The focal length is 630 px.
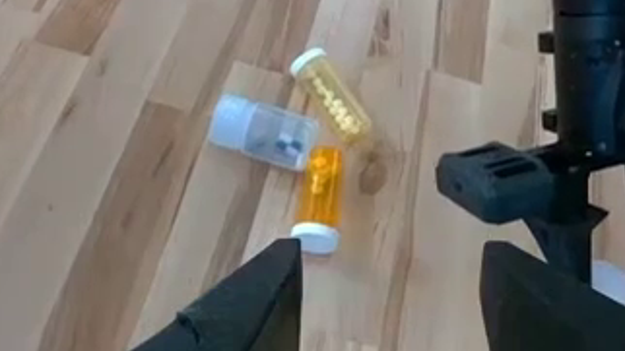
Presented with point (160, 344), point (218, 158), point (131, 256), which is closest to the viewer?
point (160, 344)

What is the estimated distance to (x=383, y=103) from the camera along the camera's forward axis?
0.437 metres

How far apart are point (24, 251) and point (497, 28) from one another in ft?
1.211

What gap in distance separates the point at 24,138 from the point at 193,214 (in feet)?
0.362

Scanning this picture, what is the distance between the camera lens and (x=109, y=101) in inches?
15.83

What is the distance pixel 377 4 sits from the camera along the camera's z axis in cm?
47.8

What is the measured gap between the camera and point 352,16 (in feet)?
1.539

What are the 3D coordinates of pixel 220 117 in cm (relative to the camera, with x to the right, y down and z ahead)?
(-5.5, -3.5, 38.3)

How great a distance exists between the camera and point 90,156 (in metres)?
0.383

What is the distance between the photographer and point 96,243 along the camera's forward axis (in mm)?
361

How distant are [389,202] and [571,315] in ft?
1.077

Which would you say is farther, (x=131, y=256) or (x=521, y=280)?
(x=131, y=256)

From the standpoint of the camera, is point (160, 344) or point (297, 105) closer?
point (160, 344)

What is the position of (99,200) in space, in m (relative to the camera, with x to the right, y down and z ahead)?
(-0.123, 0.015, 0.372)

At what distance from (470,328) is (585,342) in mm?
321

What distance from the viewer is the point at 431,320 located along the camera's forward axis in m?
0.372

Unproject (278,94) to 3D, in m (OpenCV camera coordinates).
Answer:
(-0.022, -0.055, 0.427)

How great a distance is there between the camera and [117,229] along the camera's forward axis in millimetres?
366

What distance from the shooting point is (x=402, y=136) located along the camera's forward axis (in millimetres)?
427

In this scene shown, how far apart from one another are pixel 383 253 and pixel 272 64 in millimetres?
152

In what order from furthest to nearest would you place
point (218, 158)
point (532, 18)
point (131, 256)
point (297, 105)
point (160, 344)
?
point (532, 18), point (297, 105), point (218, 158), point (131, 256), point (160, 344)

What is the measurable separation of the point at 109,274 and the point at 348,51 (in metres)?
0.223
